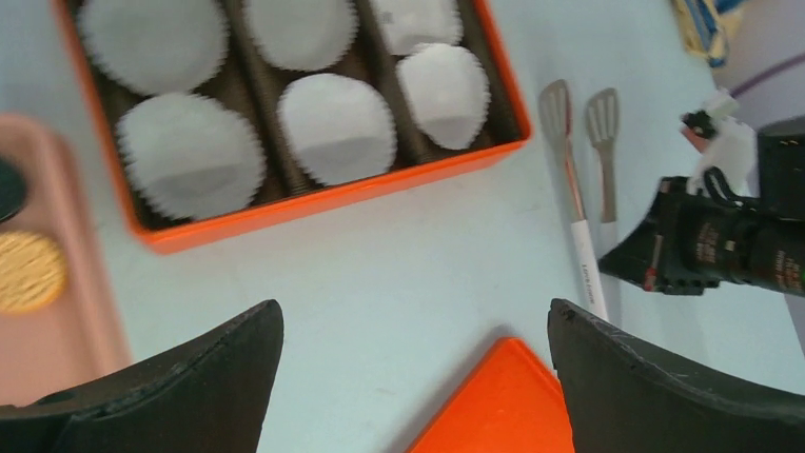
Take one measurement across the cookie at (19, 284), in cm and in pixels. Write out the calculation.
True size ≈ 4.8 cm
Edge pixels: (19, 231), (19, 313)
Size in pixels = 313 - 231 = 82 px
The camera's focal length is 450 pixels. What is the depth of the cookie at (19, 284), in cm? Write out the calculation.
Depth = focal length × true size / size in pixels = 450 × 4.8 / 82 = 26.3 cm
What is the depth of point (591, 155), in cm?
50.3
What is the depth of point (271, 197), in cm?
33.9
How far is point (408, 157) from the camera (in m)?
0.374
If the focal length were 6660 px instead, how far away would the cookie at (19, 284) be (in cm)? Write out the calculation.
Depth = focal length × true size / size in pixels = 6660 × 4.8 / 82 = 389.9 cm
